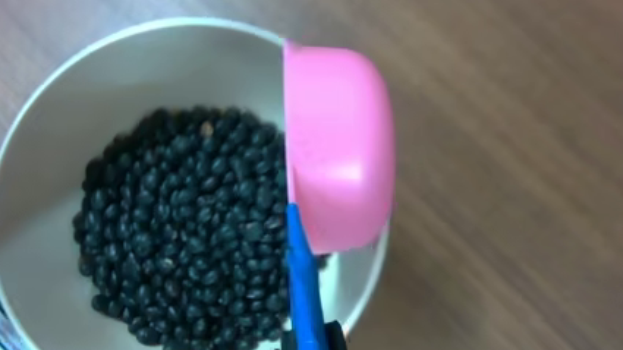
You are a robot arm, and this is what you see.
(1) Depth to the white bowl at 41,150, please. Use centimeters. Return JSON.
Solution: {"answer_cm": 22.3}
(2) For this image, determine the depth of the surface at 145,216. Use centimeters. Return JSON.
Solution: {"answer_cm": 24.3}
(3) Depth check: is the surface at 485,125 in front of the surface at 72,169 from the camera's point of view? Return JSON.
Solution: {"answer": false}
(4) the depth at the surface at 154,239, in centimeters? Return JSON.
Solution: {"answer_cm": 24.1}
